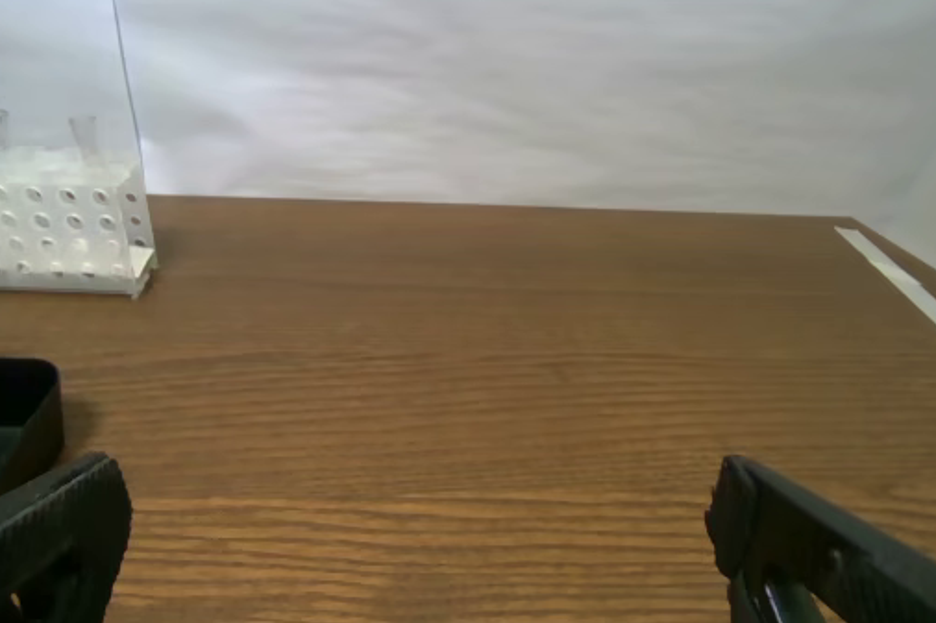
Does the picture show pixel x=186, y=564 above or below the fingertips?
below
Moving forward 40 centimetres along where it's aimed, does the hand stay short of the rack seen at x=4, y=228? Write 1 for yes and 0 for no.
0
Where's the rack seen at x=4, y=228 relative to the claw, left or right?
left
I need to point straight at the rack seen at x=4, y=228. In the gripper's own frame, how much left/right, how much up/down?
left 29.8 centimetres, then down 7.9 centimetres
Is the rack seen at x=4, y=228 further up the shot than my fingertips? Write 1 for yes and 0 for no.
1
